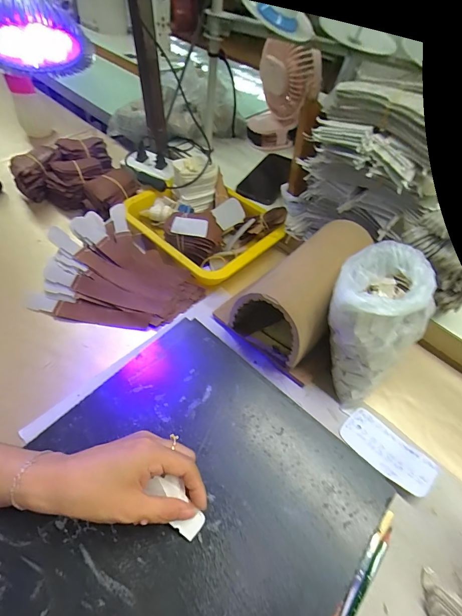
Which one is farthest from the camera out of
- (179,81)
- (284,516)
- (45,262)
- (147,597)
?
(179,81)

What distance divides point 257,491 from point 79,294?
0.36 m

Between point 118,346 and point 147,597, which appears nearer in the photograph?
point 147,597

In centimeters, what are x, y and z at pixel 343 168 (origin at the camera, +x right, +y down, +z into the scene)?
(15.7, -19.6, 45.6)

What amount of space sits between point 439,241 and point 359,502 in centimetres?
31.7

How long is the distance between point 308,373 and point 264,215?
0.919 feet

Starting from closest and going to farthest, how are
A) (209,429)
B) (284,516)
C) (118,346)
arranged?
1. (284,516)
2. (209,429)
3. (118,346)

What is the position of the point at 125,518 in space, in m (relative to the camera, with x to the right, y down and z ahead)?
(-0.081, 0.162, 0.251)

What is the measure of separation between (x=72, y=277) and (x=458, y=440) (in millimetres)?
568

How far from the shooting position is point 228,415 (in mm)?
358

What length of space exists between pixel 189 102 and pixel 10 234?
17.78 inches

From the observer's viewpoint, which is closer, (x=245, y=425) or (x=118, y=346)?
(x=245, y=425)

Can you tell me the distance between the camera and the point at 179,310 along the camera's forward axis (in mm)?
493

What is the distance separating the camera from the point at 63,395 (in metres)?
0.41

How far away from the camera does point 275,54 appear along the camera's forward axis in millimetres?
626

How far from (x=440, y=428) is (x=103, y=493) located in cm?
40.0

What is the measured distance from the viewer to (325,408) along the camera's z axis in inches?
16.36

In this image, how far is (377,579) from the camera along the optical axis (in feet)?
1.02

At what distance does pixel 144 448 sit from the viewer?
0.27 meters

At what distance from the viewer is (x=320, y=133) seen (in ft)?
1.42

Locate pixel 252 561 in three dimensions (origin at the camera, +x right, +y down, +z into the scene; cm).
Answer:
(1.9, 22.0, 28.2)

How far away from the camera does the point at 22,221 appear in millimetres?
605

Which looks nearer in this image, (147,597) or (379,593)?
(147,597)
